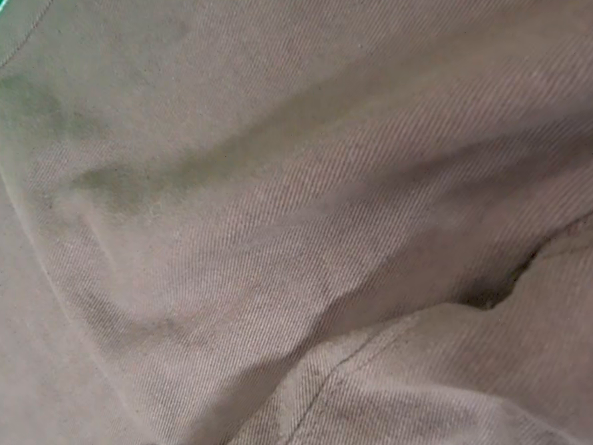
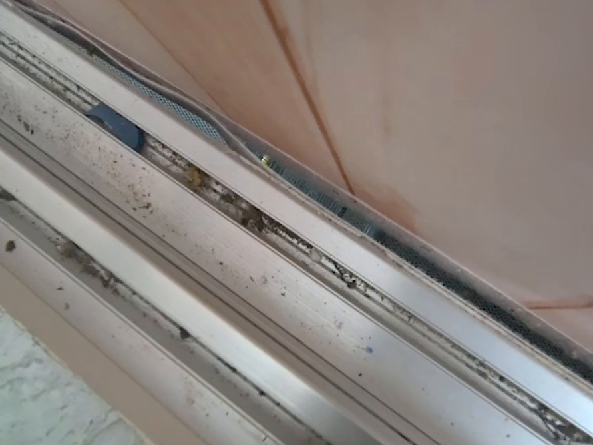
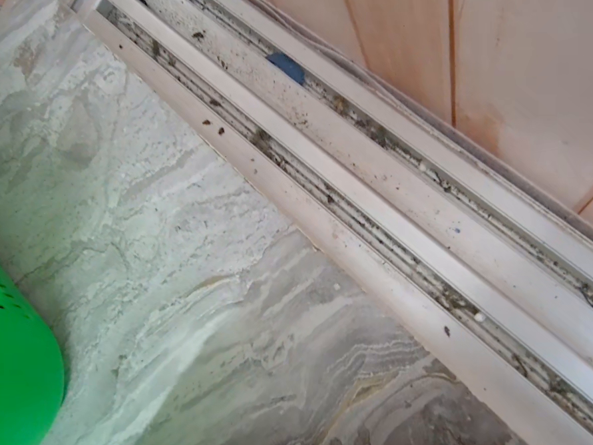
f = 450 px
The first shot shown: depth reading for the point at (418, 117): 0.141 m
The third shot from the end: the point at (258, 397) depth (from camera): 0.179 m
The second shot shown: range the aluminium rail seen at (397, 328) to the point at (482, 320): 0.028 m
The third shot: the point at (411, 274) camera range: 0.188 m
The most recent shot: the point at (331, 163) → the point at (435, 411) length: 0.111 m
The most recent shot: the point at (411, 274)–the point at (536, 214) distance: 0.066 m
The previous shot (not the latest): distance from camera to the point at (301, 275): 0.159 m
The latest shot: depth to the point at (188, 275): 0.204 m
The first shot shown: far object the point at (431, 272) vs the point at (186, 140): The point at (186, 140)
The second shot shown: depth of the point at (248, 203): 0.172 m
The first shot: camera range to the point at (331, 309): 0.160 m
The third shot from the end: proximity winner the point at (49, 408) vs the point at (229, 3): The point at (229, 3)
